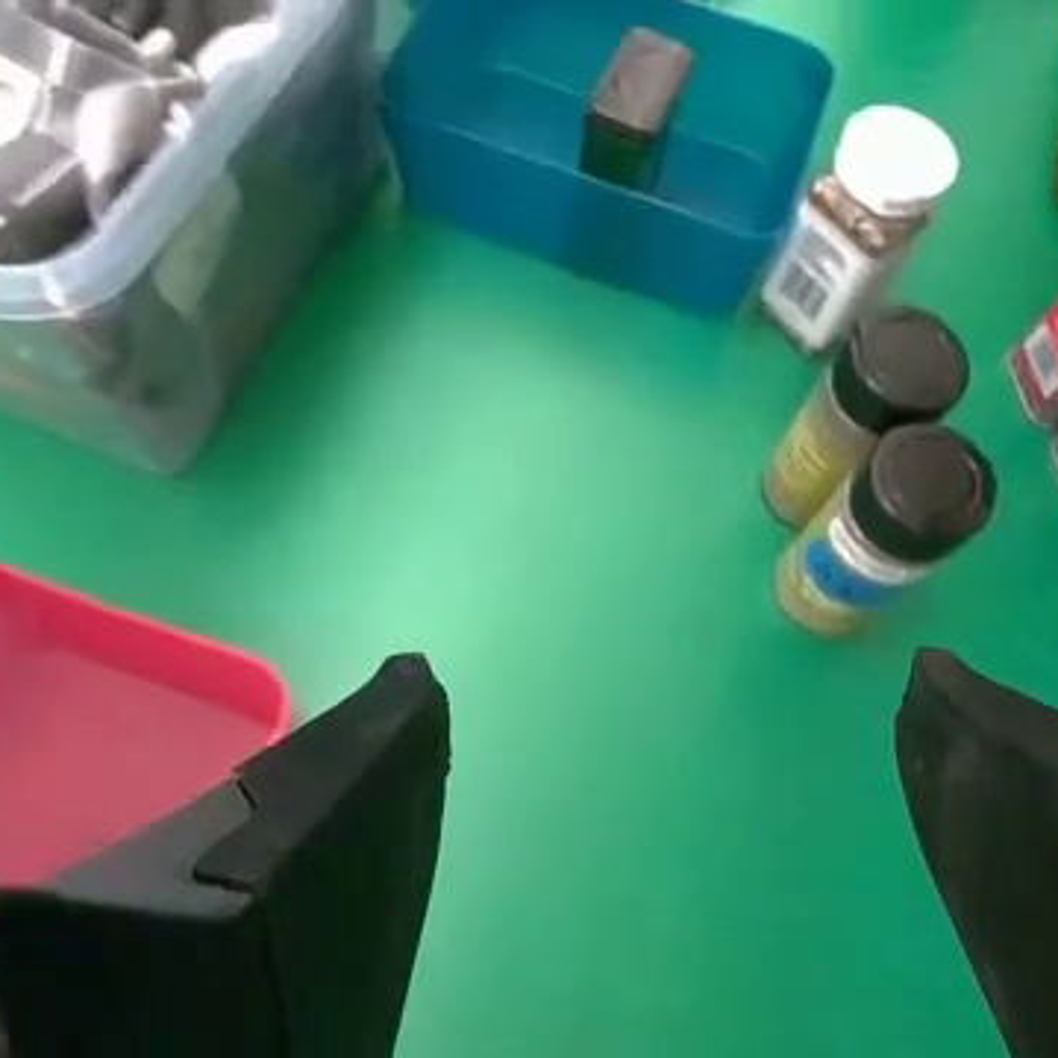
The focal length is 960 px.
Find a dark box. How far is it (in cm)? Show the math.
Position in the image: (639, 104)
Edge pixels: (594, 94), (670, 118)
Span in pixels = sqrt((670 - 594)^2 + (118 - 94)^2) = 80 px
Real span ≈ 3.2 cm
Distance = focal length * real span / span in pixels = 960 * 3.2 / 80 = 38.4 cm
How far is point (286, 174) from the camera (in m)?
0.36
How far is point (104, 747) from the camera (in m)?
0.34
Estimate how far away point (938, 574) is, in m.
0.42
